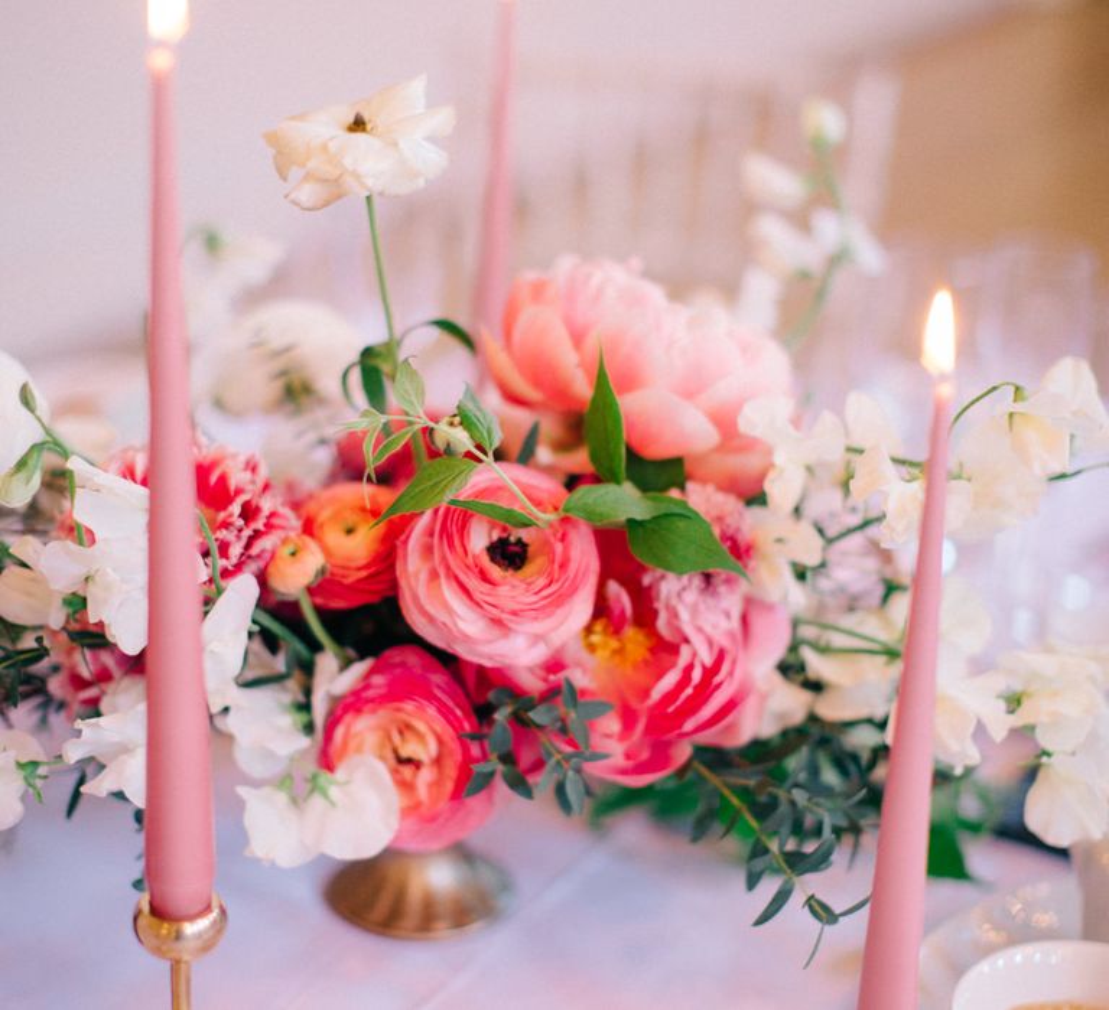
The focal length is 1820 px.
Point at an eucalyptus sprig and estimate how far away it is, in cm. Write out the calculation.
Location: (552, 738)
Endpoints: (474, 765), (611, 709)
Span in pixels = √((611 − 474)² + (765 − 709)²) = 148 px
Physical span ≈ 5.4 cm
Distance from the camera = focal length × physical span / span in pixels = 1820 × 5.4 / 148 = 66.4 cm
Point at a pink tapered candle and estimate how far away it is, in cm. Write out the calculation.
Location: (911, 723)
Endpoints: (888, 1006), (946, 296)
Span in pixels = √((946 − 888)² + (1006 − 296)²) = 712 px
Physical span ≈ 22.1 cm
Distance from the camera = focal length × physical span / span in pixels = 1820 × 22.1 / 712 = 56.5 cm
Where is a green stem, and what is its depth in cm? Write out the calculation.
Location: (381, 276)
Endpoints: (368, 194), (394, 370)
Span in pixels = √((394 − 368)² + (370 − 194)²) = 178 px
Physical span ≈ 6.4 cm
Distance from the camera = focal length × physical span / span in pixels = 1820 × 6.4 / 178 = 65.4 cm
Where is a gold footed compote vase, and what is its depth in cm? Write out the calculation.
Location: (420, 893)
Endpoints: (325, 896), (511, 889)
Span in pixels = √((511 − 325)² + (896 − 889)²) = 186 px
Physical span ≈ 7.8 cm
Distance from the camera = focal length × physical span / span in pixels = 1820 × 7.8 / 186 = 76.3 cm
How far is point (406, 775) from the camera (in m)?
0.667
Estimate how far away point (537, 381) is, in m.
0.704
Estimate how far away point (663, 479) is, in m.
0.701
